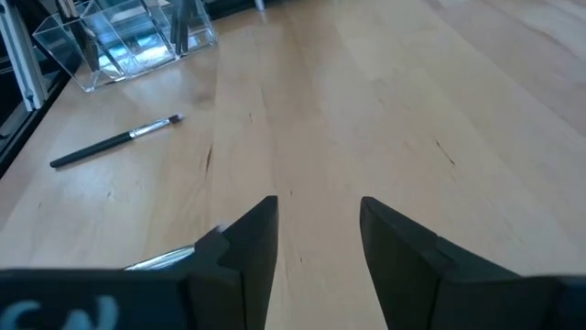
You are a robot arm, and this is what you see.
depth from camera for pixel column 262, row 115
(Unit: inches) -> Somewhere near 10.3 inches.
Could you estimate how far pixel column 430, row 50 is from the camera, in inches? -> Its depth is about 10.4 inches.
Which object, pixel column 421, row 207 or pixel column 439, row 129, has more distance to the camera? -> pixel column 439, row 129
What distance separates pixel column 198, row 170 from the camera, in inches? -> Looks like 9.3 inches.
